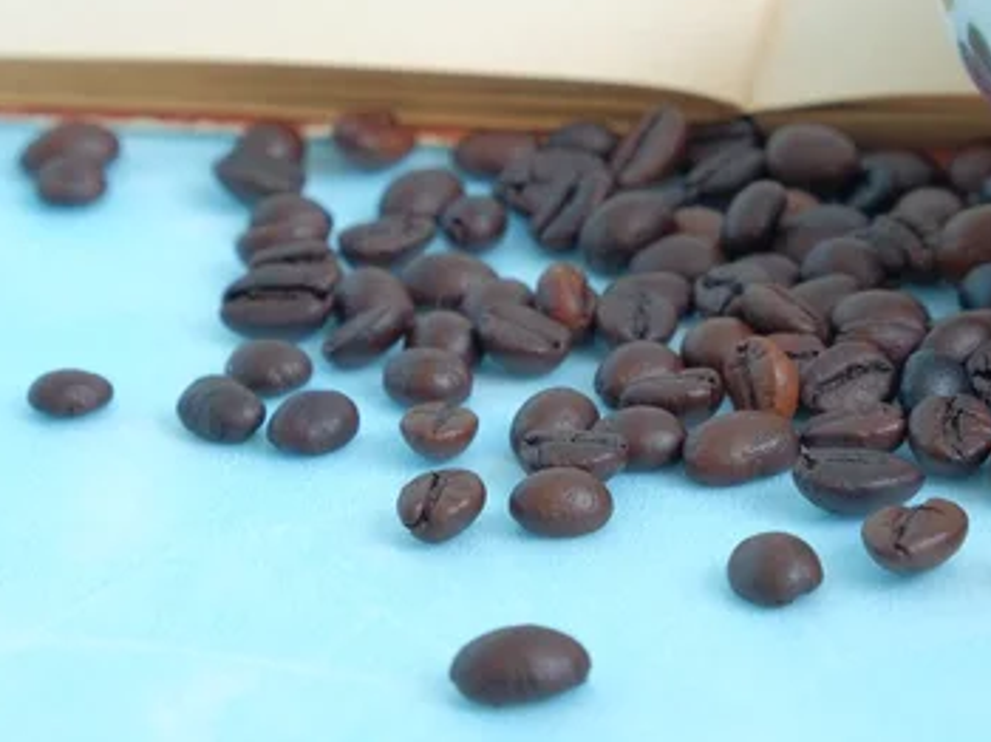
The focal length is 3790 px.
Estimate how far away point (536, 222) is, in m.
0.38
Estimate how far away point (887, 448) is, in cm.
32.7
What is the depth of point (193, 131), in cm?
41.1
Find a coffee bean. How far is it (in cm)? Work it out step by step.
Position in the image: (519, 666)
Edge pixels: (448, 675), (587, 658)
Span in pixels = sqrt((587 - 448)**2 + (675 - 658)**2) = 140 px
Actual span ~ 1.1 cm
Depth = focal length * actual span / span in pixels = 3790 * 1.1 / 140 = 29.8 cm
